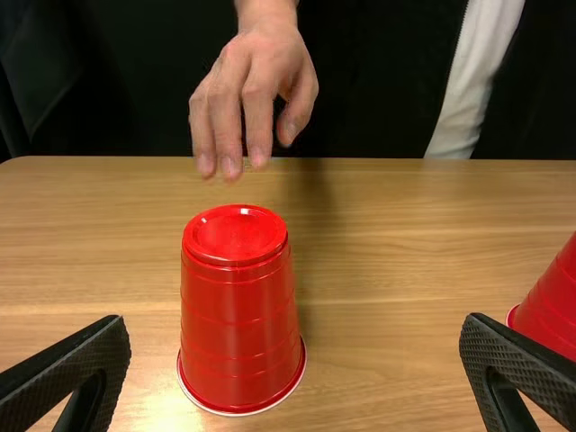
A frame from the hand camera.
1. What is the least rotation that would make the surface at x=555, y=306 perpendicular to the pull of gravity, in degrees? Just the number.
88
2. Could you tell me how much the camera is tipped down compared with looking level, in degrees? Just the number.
31
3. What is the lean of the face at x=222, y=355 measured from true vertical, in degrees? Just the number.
6
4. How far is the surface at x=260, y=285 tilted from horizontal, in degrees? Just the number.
80
